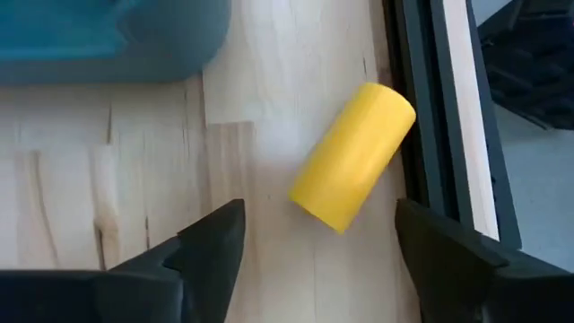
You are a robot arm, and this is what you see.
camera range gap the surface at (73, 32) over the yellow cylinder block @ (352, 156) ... 23 millimetres
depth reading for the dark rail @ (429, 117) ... 125 millimetres
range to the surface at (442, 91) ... 127 millimetres
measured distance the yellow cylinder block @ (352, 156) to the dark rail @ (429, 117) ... 42 millimetres
